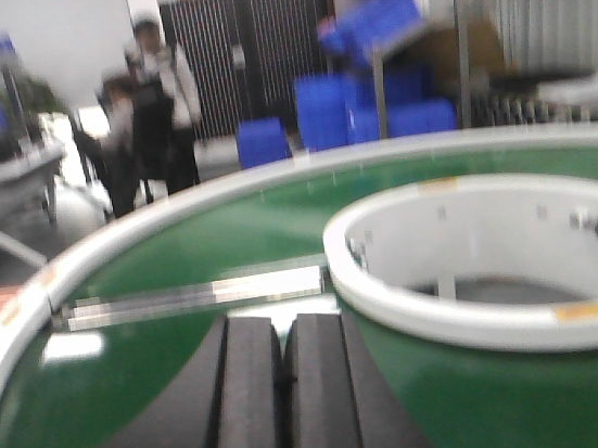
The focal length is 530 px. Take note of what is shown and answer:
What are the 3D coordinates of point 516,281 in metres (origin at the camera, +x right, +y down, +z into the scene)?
(0.490, 0.130, 1.237)

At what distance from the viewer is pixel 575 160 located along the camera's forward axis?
4.643ft

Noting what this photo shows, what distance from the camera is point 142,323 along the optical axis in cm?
86.4

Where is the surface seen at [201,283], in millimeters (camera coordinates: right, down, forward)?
(-180, 110, 982)

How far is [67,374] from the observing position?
2.464 feet

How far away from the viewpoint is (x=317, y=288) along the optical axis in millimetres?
903

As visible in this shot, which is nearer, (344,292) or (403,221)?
(344,292)

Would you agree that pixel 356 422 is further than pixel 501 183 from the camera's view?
No

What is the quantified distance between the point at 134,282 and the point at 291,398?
99.7 centimetres

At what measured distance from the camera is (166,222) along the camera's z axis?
4.518ft

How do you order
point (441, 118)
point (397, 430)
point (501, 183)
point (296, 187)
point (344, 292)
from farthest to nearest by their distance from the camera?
1. point (441, 118)
2. point (296, 187)
3. point (501, 183)
4. point (344, 292)
5. point (397, 430)

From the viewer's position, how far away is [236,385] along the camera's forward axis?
9.4cm

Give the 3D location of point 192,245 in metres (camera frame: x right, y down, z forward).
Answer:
(-0.239, 0.049, 1.196)

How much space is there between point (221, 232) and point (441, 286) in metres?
0.536

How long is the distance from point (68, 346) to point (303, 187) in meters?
0.860

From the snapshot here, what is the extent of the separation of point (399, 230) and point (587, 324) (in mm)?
591

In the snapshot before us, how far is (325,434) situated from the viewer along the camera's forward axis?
3.30 inches

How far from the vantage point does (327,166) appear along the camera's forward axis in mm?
1680

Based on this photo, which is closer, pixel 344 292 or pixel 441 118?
pixel 344 292

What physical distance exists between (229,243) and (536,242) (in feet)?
2.166

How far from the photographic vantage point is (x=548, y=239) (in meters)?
1.142

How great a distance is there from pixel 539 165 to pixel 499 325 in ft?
2.950

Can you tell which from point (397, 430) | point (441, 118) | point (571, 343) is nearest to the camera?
point (397, 430)
